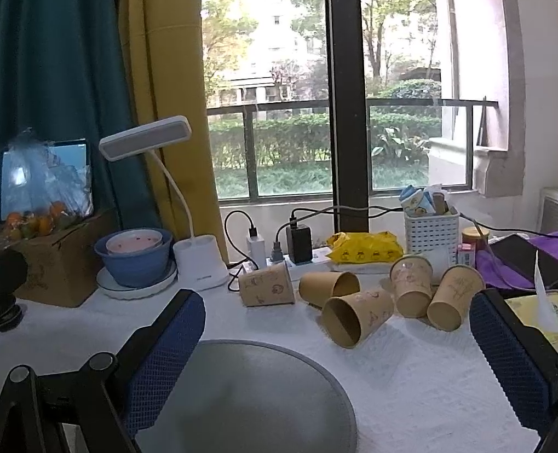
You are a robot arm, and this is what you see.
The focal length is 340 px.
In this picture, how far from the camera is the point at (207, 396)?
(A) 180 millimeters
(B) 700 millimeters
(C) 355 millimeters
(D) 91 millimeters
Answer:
C
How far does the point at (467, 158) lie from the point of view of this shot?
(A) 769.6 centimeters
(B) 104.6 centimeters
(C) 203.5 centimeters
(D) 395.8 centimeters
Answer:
C
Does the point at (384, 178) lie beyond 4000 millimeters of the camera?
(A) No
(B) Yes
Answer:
A
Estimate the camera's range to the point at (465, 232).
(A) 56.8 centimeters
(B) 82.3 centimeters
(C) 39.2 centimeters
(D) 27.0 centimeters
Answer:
A
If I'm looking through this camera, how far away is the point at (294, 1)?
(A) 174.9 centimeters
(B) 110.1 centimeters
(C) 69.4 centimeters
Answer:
A
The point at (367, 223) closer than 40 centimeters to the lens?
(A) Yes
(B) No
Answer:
B
